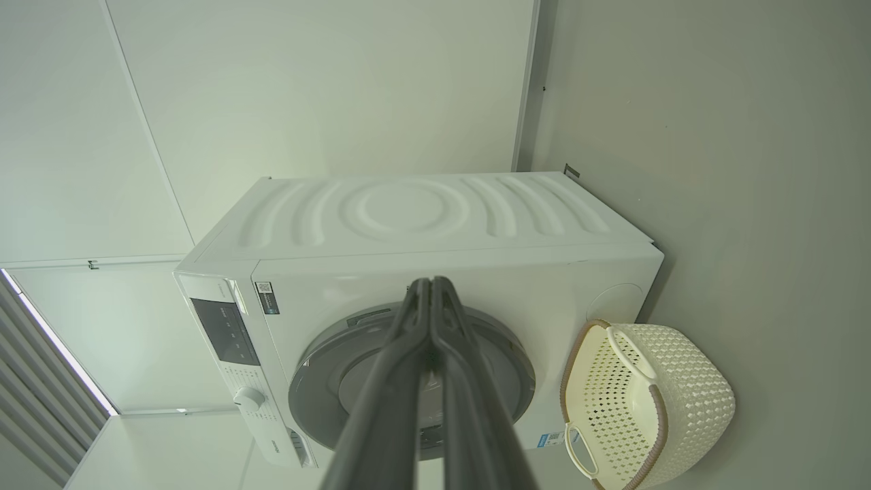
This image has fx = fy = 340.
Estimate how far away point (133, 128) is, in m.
0.95
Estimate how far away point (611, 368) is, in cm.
67.9
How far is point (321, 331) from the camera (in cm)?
58.8
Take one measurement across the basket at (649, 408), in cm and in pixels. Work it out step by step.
Real span ≈ 30.8 cm
Opposite edges: (560, 400), (731, 417)
Span in the image = √((731 - 560)² + (417 - 400)²) = 172 px
